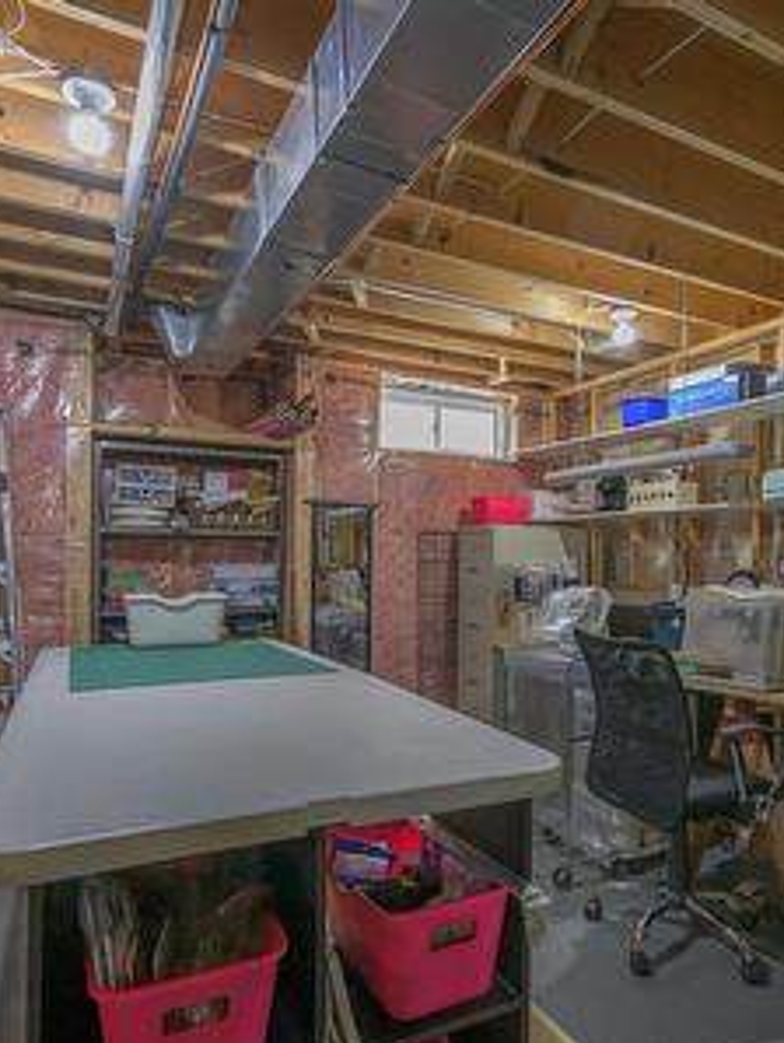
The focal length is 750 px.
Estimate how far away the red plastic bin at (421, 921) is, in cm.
116.0
